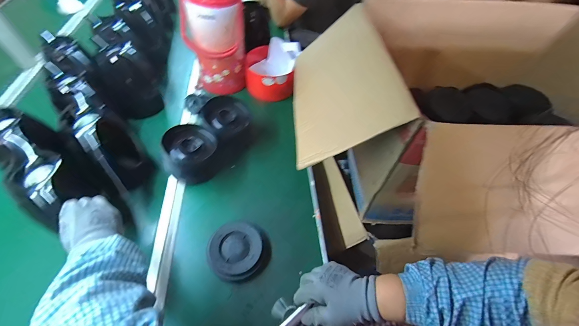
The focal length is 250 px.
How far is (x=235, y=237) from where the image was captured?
541mm

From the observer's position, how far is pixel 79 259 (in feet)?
1.021

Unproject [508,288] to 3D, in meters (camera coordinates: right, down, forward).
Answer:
(0.267, 0.153, 0.300)

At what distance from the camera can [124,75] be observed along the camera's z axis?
0.674 m

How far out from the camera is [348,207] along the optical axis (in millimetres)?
676

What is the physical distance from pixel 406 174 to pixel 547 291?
23.8 cm

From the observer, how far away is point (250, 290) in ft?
1.649

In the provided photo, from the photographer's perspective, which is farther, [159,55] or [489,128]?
[159,55]

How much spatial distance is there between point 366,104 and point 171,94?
68.0 centimetres

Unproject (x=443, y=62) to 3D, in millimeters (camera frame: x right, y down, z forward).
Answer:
(527, -344, 842)

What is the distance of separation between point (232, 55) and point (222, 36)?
0.057m

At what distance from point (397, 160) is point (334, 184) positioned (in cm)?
29.2

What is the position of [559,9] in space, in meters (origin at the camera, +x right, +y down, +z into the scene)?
(0.752, -0.427, 0.686)

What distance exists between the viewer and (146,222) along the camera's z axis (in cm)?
62.4

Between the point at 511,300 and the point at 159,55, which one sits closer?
the point at 511,300

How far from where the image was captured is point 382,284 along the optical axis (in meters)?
0.369

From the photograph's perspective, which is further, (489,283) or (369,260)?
(369,260)

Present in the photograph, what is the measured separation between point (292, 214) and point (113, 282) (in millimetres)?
384

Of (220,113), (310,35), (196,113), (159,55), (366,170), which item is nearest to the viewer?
(366,170)

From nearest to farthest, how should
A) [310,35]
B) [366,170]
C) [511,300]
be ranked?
[511,300], [366,170], [310,35]

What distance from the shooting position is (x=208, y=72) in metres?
0.800

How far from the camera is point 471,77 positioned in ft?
2.863

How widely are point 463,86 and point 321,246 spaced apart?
0.834 m
